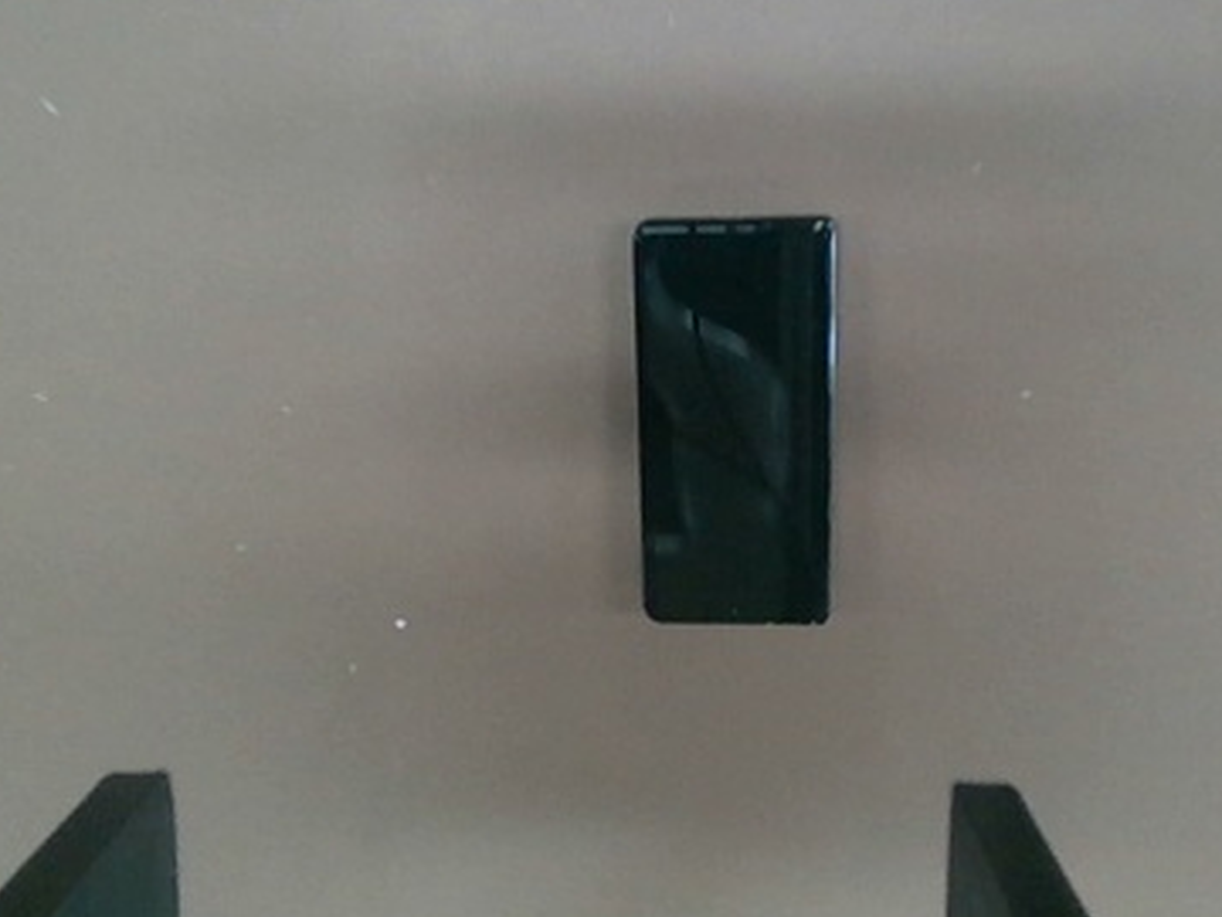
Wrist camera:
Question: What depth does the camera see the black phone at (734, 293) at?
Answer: 46.6 cm

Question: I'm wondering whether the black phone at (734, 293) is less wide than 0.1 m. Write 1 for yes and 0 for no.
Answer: 1

